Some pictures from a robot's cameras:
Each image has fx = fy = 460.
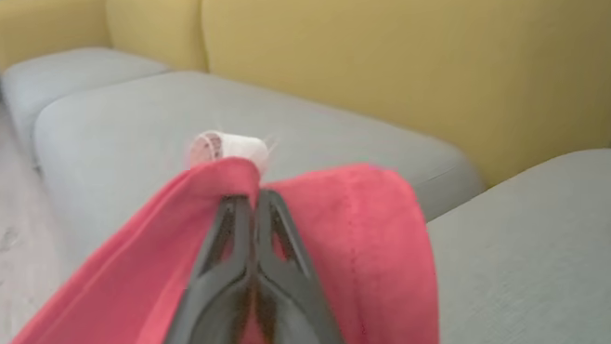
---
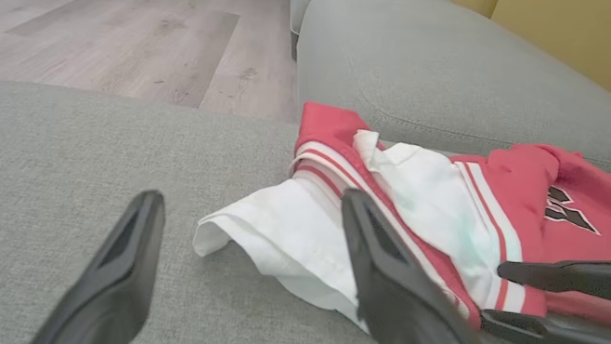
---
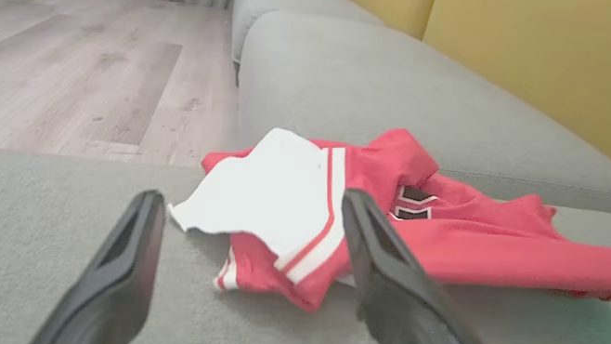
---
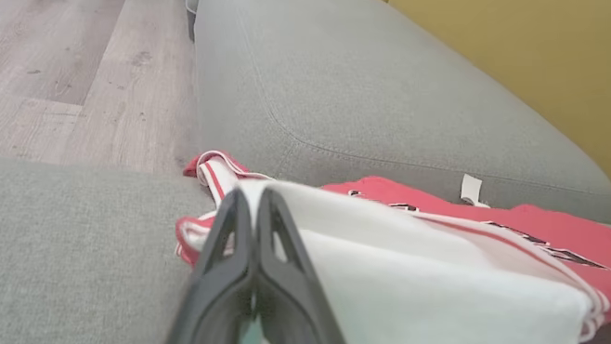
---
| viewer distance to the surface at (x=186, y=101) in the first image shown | 103.4 centimetres. |
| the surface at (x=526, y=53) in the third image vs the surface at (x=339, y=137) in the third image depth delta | 48.2 centimetres. |
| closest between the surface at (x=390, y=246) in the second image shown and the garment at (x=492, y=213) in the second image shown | The surface at (x=390, y=246) in the second image shown. |
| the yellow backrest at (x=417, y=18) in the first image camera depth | 80.9 centimetres. |
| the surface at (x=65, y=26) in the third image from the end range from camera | 156.1 centimetres. |
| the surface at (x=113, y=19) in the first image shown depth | 224.8 centimetres. |
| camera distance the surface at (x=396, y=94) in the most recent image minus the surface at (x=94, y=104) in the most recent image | -40.6 centimetres. |
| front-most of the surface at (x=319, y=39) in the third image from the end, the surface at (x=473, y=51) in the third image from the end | The surface at (x=473, y=51) in the third image from the end. |
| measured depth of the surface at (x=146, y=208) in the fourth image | 28.2 centimetres. |
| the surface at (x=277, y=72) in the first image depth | 121.1 centimetres. |
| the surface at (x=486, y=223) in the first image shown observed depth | 48.3 centimetres. |
